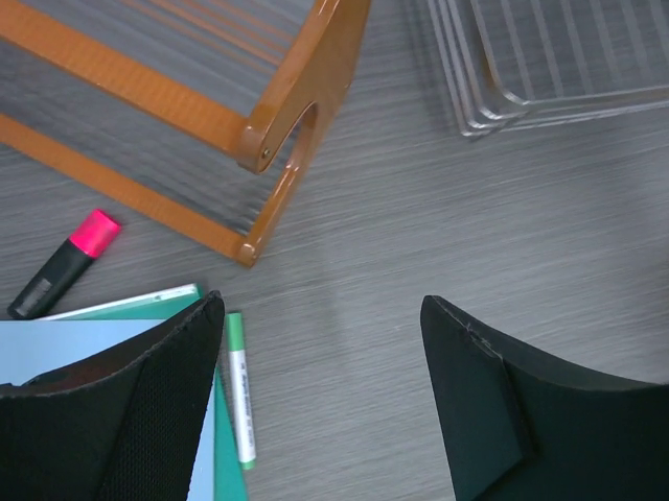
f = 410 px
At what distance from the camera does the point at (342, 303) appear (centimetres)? around 35.0 cm
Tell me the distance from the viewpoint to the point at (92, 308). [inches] around 12.5 in
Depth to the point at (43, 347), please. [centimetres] around 30.9 cm
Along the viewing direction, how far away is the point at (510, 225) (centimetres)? around 37.3 cm
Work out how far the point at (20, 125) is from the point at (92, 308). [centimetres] around 15.9 cm
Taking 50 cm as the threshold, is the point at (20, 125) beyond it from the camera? no
